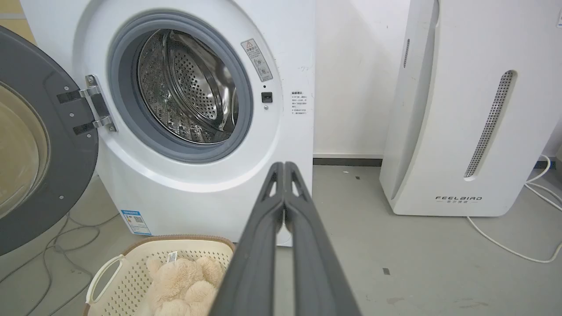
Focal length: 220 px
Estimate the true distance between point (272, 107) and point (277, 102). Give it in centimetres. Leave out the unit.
1.7
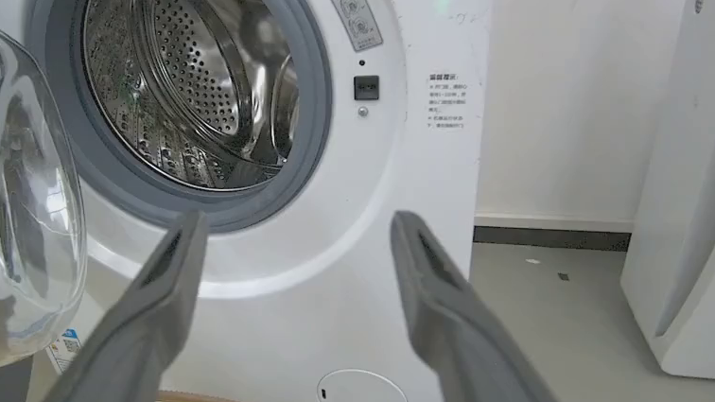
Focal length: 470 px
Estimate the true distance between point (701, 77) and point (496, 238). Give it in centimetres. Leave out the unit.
49.4
